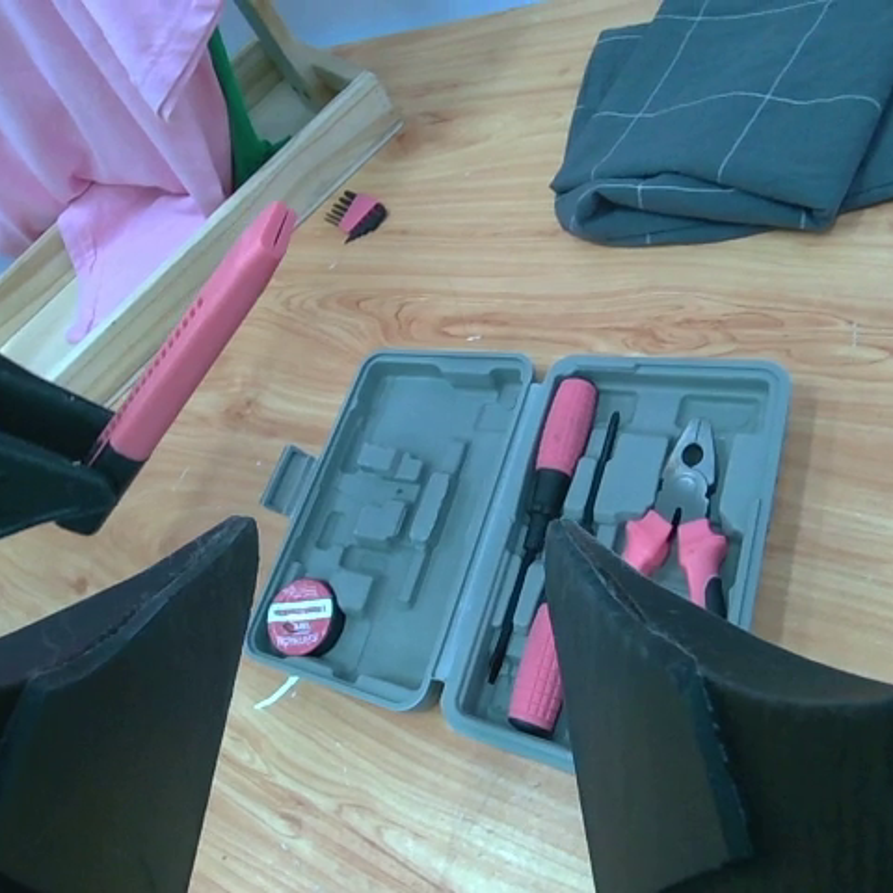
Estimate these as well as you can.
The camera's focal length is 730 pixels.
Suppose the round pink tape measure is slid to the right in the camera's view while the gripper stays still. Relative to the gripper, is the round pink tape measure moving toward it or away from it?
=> Toward it.
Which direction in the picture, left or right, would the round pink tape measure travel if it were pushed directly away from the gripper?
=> Left.
